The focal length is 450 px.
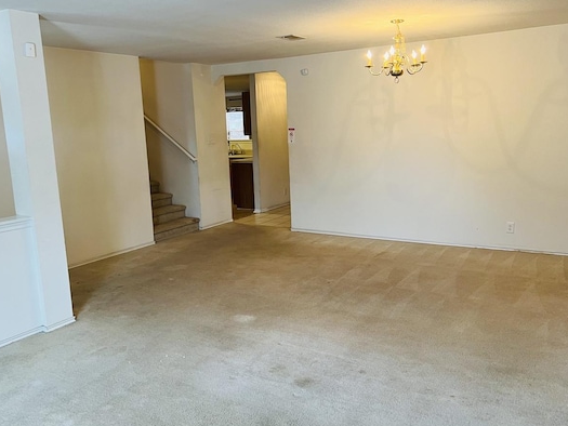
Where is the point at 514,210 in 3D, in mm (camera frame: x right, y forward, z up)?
(2507, 4937, 32)

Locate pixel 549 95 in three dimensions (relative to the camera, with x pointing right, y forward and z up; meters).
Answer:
(2.69, 4.57, 1.19)

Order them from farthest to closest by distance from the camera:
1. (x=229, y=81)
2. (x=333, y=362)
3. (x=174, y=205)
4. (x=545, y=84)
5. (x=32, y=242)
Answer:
(x=229, y=81) > (x=174, y=205) > (x=545, y=84) > (x=32, y=242) > (x=333, y=362)

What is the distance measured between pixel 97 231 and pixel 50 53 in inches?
79.3

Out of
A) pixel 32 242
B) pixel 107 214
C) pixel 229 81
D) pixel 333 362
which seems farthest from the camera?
pixel 229 81

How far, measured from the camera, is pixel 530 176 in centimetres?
479

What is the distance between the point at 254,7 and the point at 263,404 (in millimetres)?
2671

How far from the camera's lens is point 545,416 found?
225 cm

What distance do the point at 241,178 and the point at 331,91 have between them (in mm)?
3063

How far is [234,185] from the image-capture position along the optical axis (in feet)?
27.8

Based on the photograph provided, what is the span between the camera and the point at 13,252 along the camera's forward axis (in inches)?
131

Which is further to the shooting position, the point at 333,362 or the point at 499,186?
the point at 499,186

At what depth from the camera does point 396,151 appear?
18.1 ft

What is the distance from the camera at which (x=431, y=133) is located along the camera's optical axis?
207 inches

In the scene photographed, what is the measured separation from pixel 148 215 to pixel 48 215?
7.98 ft

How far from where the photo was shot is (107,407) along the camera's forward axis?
2.47 m

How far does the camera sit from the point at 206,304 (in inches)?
151

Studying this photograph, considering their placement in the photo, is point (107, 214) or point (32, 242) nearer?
point (32, 242)

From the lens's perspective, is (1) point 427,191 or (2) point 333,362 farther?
(1) point 427,191

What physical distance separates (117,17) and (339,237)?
3.75 m

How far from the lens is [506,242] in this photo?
5.07 m

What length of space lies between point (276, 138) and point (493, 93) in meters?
3.97

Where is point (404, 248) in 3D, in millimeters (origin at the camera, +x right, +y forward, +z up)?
(1421, 5376, -413)
